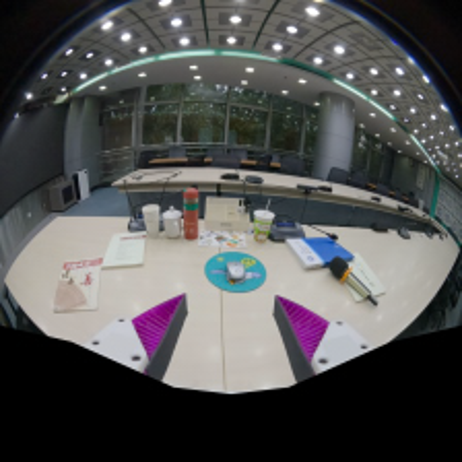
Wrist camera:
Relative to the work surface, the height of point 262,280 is 0 mm.
